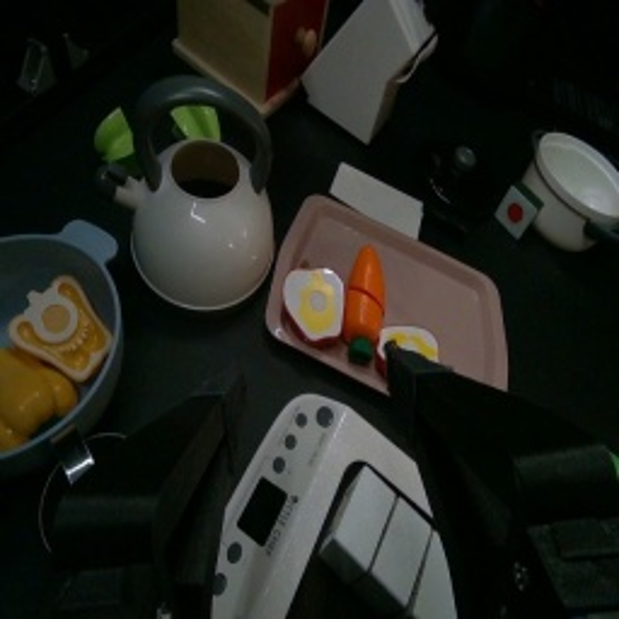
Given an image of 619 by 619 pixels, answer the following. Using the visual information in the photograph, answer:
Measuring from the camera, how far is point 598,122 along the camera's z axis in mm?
699

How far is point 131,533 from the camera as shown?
58 mm

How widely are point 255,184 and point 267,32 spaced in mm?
199

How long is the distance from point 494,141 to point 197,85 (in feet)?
1.722

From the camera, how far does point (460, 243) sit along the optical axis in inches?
19.04

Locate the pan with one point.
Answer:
(574,184)

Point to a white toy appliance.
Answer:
(337, 521)

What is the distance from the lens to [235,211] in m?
0.326

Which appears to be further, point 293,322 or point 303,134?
point 303,134

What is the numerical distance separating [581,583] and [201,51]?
0.589 metres

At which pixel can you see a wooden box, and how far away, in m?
(252, 30), 0.458 m

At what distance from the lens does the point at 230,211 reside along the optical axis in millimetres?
324

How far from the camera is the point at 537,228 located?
0.521 meters

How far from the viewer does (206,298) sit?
13.29 inches

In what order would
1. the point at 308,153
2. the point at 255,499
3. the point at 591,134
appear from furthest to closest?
the point at 591,134 > the point at 308,153 > the point at 255,499

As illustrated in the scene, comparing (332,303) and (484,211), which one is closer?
(332,303)

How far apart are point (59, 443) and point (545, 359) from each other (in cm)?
46.5

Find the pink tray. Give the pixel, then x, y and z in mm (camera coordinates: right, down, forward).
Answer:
[460, 327], at (163, 13, 412)

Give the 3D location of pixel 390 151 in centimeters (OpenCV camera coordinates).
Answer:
(11.4, -17.4, 54.3)

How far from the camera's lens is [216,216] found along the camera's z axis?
319mm

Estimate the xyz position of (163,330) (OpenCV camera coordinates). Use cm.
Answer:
(-13.5, 1.2, 34.6)
